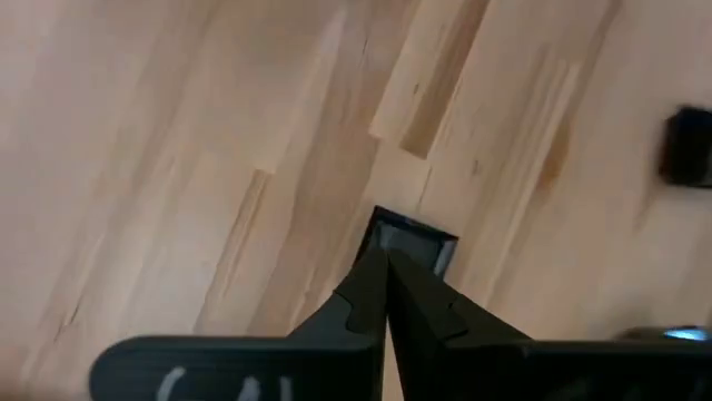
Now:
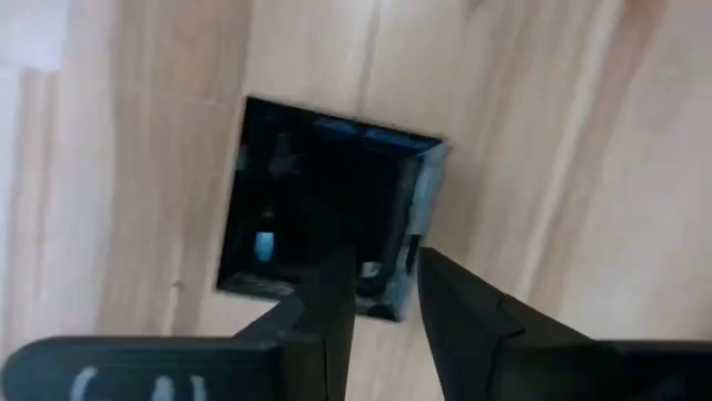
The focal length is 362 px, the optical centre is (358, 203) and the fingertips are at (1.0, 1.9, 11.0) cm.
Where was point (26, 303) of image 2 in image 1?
[218, 297]
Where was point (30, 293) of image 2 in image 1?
[222, 292]
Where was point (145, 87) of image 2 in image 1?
[313, 190]
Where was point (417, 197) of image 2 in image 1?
[438, 264]
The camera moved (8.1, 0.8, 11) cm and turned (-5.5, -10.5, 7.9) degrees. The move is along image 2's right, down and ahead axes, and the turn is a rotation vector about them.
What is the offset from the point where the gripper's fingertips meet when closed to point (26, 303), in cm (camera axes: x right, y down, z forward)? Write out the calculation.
Match in image 1: (218, 297)
Lens distortion: small
Without the rotation = (218, 297) rotated by (5.5, 10.5, -7.9) degrees = (303, 270)
Disparity in x = 303 - 26 = 277 px
Pixels from centre = 303 - 358 = -55 px
Depth = (focal length * move right - pixels from centre * move ahead) / disparity = (362 * 8.1 - (-55) * 11) / 277 = (2932.2 - (-605)) / 277 = 3537.2 / 277 = 12.8 cm
Right of the camera: about -11.9 cm
Down from the camera: about 3.6 cm
From the fingertips = (right, down, depth) - fingertips = (-11.9, 3.6, 12.8) - (1.0, 1.9, 11.0) = (-12.9, 1.7, 1.8) cm
Would closing now pinch that exact spot? no
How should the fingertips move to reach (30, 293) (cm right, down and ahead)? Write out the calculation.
Match in image 1: (222, 292)
Lens distortion: small
Without the rotation = (222, 292) rotated by (5.5, 10.5, -7.9) degrees = (305, 265)
Disparity in x = 305 - 30 = 275 px
Pixels from centre = 305 - 358 = -53 px
Depth = (focal length * move right - pixels from centre * move ahead) / disparity = (362 * 8.1 - (-53) * 11) / 275 = (2932.2 - (-583)) / 275 = 3515.2 / 275 = 12.8 cm
Right of the camera: about -11.8 cm
Down from the camera: about 3.2 cm
From the fingertips = (right, down, depth) - fingertips = (-11.8, 3.2, 12.8) - (1.0, 1.9, 11.0) = (-12.8, 1.3, 1.8) cm
Would closing now pinch that exact spot? no
